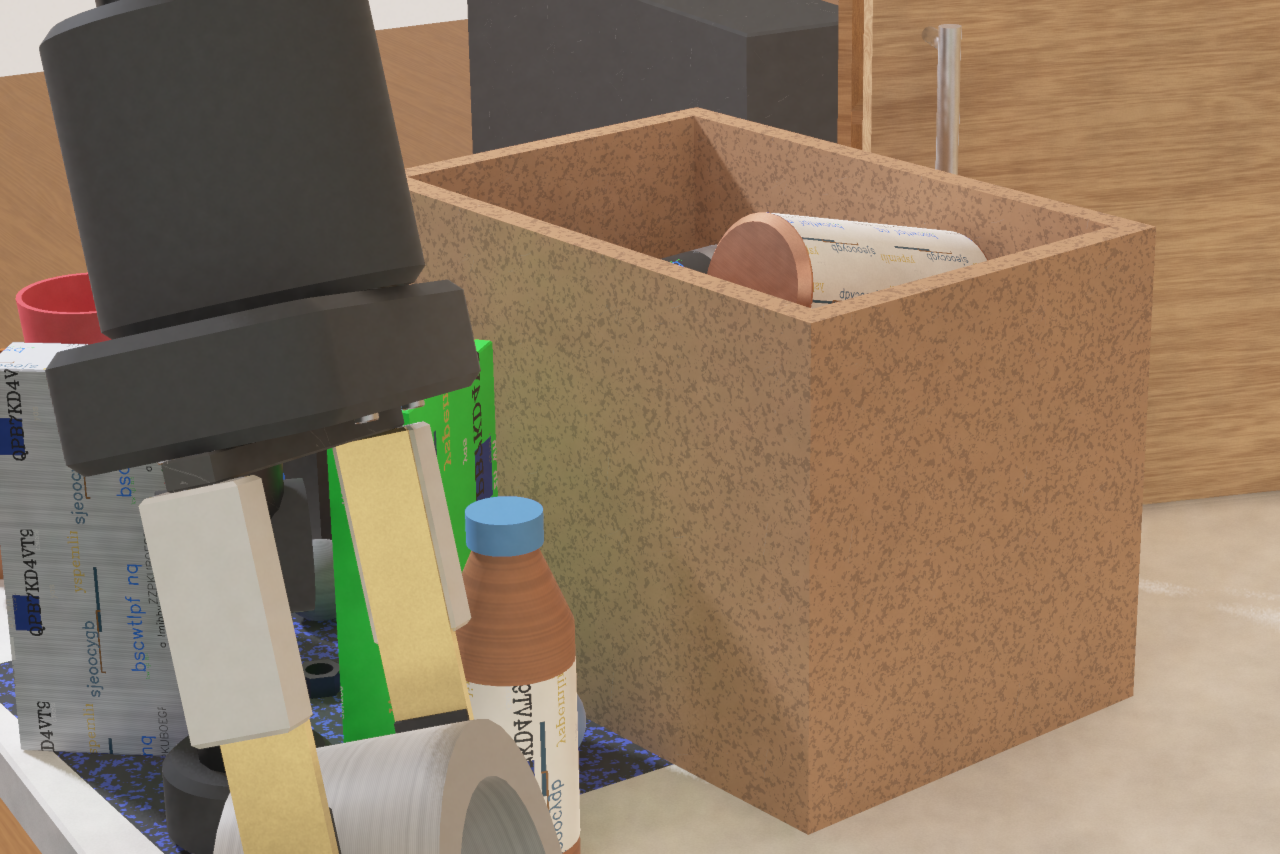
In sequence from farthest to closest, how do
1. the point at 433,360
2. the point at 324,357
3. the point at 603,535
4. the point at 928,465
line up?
the point at 603,535
the point at 928,465
the point at 433,360
the point at 324,357

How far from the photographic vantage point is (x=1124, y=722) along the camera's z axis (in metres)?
1.241

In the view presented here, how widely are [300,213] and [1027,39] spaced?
2.898 feet

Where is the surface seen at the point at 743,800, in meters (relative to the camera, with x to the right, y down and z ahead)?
(0.043, 0.157, 1.176)

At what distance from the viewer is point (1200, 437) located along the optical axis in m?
1.475

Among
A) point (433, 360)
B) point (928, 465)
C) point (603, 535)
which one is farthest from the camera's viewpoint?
point (603, 535)

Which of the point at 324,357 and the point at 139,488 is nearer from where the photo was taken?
the point at 324,357

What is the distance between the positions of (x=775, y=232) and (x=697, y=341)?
74mm

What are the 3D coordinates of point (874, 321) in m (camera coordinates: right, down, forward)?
(0.092, -0.041, 1.095)

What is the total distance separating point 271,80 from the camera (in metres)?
0.546

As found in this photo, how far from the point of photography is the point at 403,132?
17.401 ft

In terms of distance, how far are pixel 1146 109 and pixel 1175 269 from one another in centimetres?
8.8

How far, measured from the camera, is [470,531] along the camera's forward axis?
42.08 inches

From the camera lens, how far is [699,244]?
141.2cm

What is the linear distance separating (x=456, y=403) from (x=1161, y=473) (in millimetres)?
472

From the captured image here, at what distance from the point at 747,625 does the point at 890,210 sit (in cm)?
24.7

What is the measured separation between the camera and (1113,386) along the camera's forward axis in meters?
1.200

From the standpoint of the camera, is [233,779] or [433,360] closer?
[233,779]

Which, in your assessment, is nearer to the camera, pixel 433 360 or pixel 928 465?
pixel 433 360

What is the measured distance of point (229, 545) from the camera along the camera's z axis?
0.515 m

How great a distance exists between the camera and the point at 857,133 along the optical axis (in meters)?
1.540

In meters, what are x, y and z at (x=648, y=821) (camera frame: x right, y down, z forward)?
(0.004, 0.164, 1.161)
